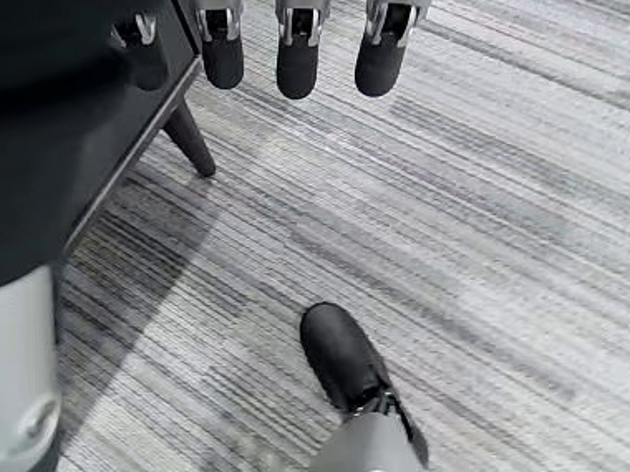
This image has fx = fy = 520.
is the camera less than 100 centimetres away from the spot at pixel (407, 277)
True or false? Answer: True.
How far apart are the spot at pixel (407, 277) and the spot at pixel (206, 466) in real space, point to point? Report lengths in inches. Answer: 11.8 inches.
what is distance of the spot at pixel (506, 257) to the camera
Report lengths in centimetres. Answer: 61.9 centimetres.
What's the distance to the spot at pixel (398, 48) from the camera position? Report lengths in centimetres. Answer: 16.4 centimetres.
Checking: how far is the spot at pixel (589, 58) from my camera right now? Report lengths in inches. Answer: 26.7 inches.
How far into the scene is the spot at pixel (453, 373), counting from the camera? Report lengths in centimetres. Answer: 58.8 centimetres.
